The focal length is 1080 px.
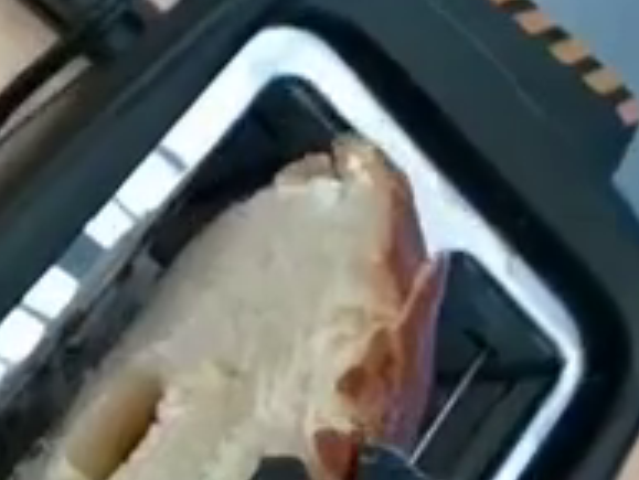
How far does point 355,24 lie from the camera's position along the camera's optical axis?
0.18 m

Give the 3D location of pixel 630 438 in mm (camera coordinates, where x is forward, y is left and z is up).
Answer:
(204, -57, -37)

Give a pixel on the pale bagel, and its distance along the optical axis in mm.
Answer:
(137, 425), 147 mm

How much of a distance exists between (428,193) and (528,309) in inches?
1.14

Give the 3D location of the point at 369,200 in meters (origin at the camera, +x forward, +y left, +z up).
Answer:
(0.135, -0.006, 0.005)

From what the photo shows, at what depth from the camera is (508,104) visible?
196mm

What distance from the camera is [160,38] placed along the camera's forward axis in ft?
0.57

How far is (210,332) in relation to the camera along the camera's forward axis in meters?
0.14

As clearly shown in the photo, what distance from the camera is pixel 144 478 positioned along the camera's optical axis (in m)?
0.13

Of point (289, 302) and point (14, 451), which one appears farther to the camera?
point (14, 451)

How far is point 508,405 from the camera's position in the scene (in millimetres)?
210

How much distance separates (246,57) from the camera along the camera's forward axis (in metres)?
0.18

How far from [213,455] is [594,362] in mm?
105

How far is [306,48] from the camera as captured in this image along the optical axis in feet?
0.60

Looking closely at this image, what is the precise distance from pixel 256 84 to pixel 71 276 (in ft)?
0.15
